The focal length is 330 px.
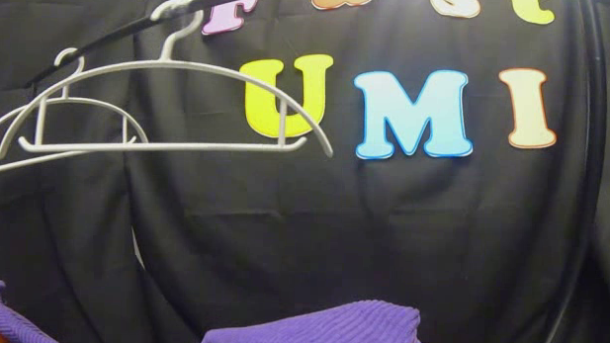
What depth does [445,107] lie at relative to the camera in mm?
948

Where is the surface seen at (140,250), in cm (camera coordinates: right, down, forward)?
(-69.1, 34.2, 114.6)

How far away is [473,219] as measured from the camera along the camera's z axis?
91.2 centimetres

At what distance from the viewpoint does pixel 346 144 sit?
1.030 metres

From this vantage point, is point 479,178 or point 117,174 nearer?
point 479,178

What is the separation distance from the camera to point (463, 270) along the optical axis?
36.28 inches

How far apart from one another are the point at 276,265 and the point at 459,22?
3.922 ft

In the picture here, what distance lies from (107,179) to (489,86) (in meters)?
1.453

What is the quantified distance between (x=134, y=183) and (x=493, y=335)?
158.8 centimetres

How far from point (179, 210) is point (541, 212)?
131.9cm

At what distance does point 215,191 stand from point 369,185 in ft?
1.799

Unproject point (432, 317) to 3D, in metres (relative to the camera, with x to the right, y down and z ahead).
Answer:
(0.429, 0.590, 0.942)

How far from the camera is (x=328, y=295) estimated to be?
1.011 m

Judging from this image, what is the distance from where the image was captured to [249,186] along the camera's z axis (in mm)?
1097

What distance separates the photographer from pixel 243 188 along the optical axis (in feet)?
3.612

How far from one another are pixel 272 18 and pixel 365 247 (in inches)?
40.91

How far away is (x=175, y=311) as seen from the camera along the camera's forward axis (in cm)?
113.4

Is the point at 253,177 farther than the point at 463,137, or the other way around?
the point at 253,177

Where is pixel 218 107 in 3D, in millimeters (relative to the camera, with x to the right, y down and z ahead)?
(-332, -273, 1152)

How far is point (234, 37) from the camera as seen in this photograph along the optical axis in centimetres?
115.7
